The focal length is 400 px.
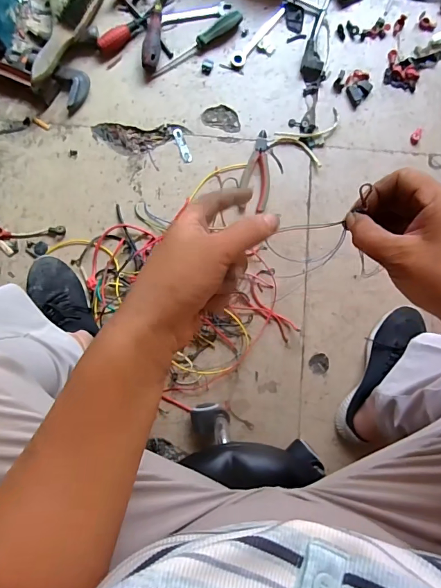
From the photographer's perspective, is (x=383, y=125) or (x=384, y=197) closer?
(x=384, y=197)

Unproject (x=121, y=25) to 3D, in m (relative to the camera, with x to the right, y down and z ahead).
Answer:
(-0.179, -0.487, 0.719)

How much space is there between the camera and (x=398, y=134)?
0.744 m

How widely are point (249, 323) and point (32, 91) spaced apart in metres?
0.558

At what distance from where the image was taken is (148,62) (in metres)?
0.708

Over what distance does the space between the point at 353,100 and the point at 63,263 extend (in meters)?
0.604

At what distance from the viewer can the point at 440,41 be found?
756 mm

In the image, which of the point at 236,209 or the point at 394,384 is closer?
the point at 394,384

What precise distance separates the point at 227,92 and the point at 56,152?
333mm

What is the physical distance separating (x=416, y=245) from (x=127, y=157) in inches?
23.12

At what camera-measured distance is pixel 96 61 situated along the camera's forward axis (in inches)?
28.67

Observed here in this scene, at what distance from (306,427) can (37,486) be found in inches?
20.90

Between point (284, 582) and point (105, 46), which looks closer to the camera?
point (284, 582)

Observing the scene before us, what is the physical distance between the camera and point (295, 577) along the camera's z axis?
201mm

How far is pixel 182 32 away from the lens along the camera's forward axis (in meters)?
0.746

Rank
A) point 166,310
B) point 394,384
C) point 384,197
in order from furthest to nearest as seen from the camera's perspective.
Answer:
point 394,384 > point 384,197 > point 166,310

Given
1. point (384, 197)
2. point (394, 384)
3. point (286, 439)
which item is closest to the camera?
point (384, 197)

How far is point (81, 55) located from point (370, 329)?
0.723 m

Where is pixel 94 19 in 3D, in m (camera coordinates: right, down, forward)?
(-0.231, -0.505, 0.729)

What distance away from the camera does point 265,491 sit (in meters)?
0.394

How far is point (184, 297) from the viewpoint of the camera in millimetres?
256

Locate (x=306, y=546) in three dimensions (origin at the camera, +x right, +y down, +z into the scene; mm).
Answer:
(45, 132, 207)

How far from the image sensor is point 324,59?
75.2 cm
